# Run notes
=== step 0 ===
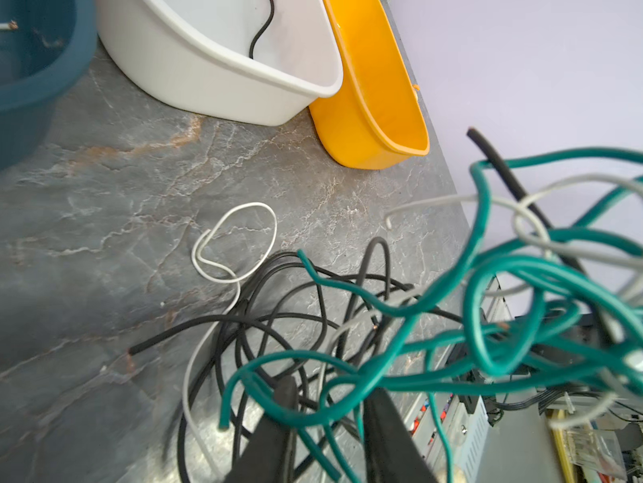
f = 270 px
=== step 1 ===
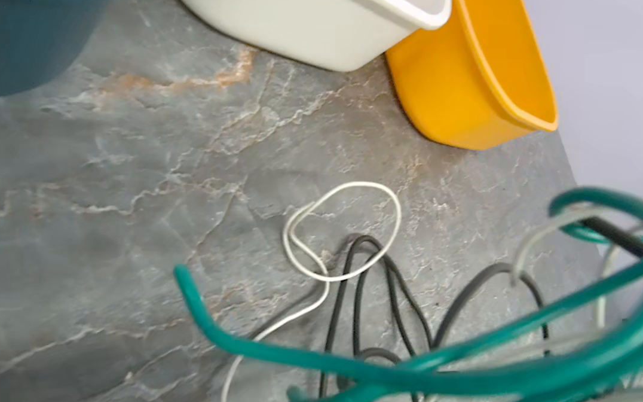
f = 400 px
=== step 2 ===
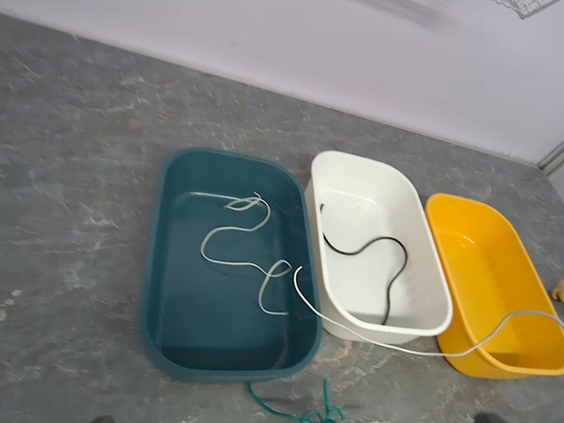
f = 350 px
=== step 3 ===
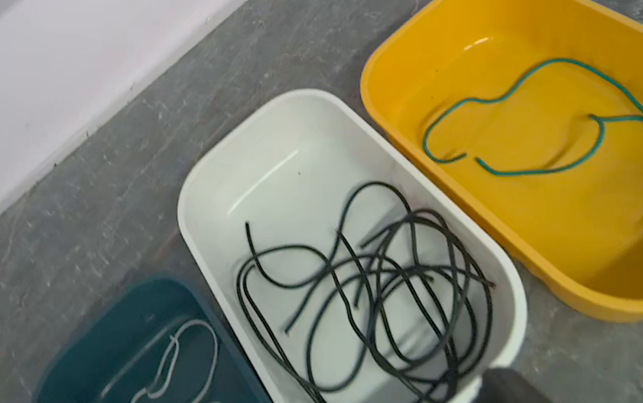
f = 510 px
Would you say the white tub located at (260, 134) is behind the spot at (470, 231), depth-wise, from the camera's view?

Yes

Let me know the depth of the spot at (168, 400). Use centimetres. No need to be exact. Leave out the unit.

43

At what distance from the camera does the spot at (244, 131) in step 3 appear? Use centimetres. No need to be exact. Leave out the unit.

44

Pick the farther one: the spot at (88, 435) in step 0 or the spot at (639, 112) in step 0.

spot at (639, 112) in step 0

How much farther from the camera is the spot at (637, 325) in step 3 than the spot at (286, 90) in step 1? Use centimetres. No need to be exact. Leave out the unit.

16

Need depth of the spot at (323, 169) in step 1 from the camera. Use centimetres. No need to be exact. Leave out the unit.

22

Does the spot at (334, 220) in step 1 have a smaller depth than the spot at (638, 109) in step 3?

Yes

